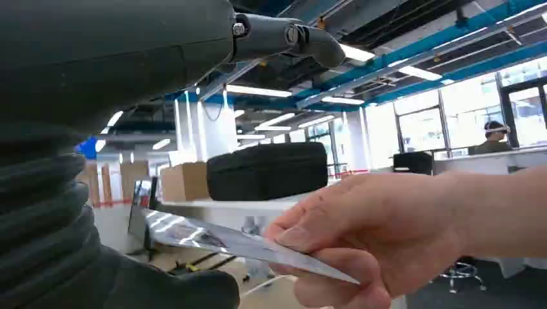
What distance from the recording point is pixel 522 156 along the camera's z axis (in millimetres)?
2145

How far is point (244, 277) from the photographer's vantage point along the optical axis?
82.9 cm
